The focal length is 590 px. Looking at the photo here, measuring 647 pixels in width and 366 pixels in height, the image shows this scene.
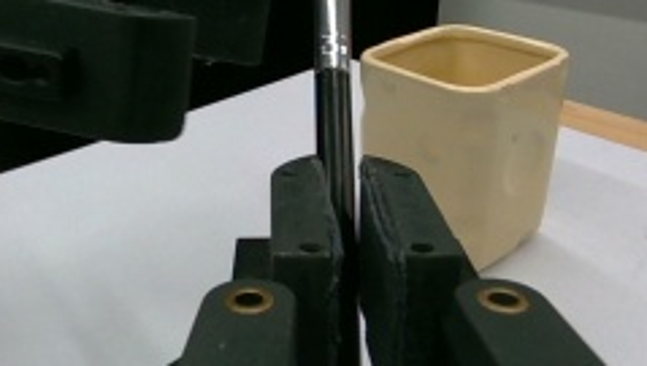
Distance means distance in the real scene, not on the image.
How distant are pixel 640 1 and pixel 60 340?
146.5 cm

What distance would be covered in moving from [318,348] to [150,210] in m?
0.33

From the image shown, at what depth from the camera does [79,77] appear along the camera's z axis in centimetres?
10.4

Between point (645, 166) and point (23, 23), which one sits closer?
point (23, 23)

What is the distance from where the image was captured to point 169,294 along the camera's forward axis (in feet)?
1.03

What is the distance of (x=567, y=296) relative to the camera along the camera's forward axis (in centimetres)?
30.4

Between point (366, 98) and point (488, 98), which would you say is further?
point (366, 98)

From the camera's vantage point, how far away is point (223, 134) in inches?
19.11

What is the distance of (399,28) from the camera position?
1503mm

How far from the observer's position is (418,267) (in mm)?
77

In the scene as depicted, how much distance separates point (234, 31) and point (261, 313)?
12.8 centimetres

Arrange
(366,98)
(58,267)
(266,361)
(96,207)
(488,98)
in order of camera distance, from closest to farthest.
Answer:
1. (266,361)
2. (488,98)
3. (366,98)
4. (58,267)
5. (96,207)

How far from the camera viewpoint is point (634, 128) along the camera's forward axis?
0.51 metres

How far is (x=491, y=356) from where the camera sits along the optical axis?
63 millimetres

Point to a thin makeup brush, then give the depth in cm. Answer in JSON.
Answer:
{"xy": [331, 50], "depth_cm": 10.7}

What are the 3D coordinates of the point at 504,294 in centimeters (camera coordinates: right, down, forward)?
(2.2, 1.4, 7.5)

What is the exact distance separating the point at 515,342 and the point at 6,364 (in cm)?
27.7

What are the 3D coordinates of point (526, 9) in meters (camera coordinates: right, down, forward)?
(0.531, -0.456, 1.567)
